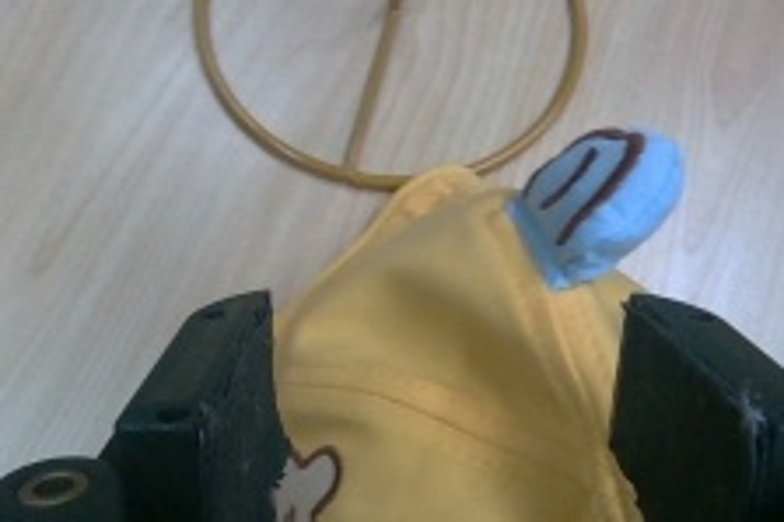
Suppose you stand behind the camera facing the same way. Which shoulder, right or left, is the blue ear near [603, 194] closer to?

right

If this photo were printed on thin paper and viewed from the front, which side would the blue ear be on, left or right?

right

